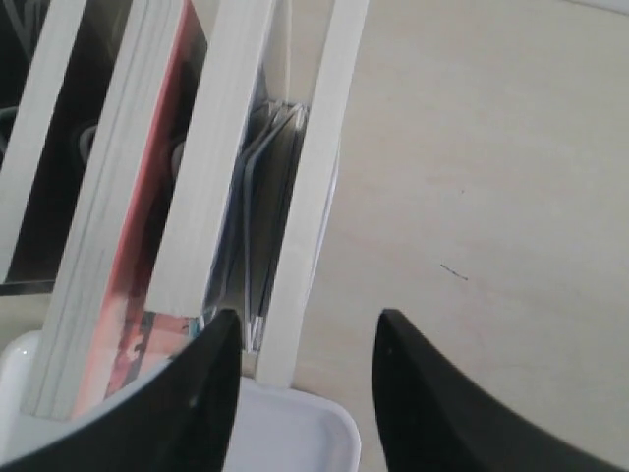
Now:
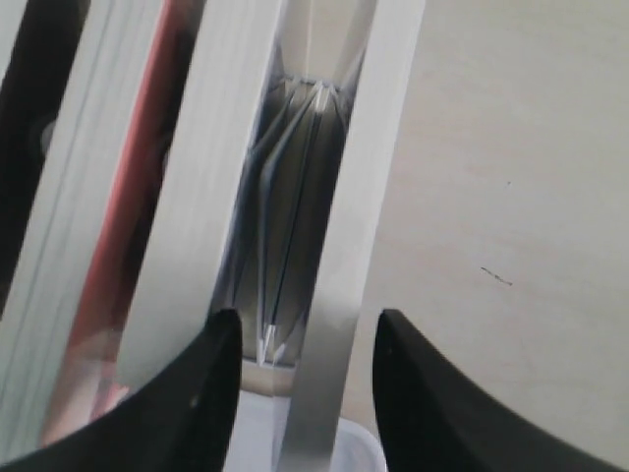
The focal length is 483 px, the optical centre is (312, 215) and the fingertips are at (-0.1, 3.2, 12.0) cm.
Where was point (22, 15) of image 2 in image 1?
[72, 45]
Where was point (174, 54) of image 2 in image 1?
[180, 81]
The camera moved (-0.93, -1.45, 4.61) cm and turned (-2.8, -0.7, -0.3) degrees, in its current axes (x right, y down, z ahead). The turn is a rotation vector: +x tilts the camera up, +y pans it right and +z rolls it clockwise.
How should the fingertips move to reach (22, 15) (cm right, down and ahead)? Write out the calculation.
Same point in image 1: (72, 45)
Lens distortion: small
With the camera's turn undone = (72, 45) rotated by (2.8, 0.7, 0.3) degrees = (76, 18)
Disparity in x = 76 - 22 = 54 px
Pixels from centre = 76 - 312 = -236 px
Depth = (focal length * move right - pixels from centre * move ahead) / disparity = (483 * (-0.93) - (-236) * 4.61) / 54 = (-449.19 - (-1087.96)) / 54 = 638.77 / 54 = 11.8 cm
Right of the camera = (x - centre x) * depth / focal length = (22 - 312) * 11.8 / 483 = -7.1 cm
Down from the camera = (y - centre y) * depth / focal length = (15 - 215) * 11.8 / 483 = -4.9 cm
Offset = (right, down, depth) - fingertips = (-7.1, -4.9, 11.8) - (-0.1, 3.2, 12.0) = (-7.0, -8.1, -0.2) cm
Between the fingers? no
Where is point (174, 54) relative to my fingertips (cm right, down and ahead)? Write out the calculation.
Same point in image 1: (180, 81)
Lens distortion: small, but the point shifts too little to triangulate reliably
Estimated depth ≈ 12.7 cm
Right of the camera = (x - centre x) * depth / focal length = (174 - 312) * 12.7 / 483 = -3.6 cm
Down from the camera = (y - centre y) * depth / focal length = (54 - 215) * 12.7 / 483 = -4.2 cm
Offset = (right, down, depth) - fingertips = (-3.6, -4.2, 12.7) - (-0.1, 3.2, 12.0) = (-3.5, -7.4, 0.7) cm
Between the fingers? no
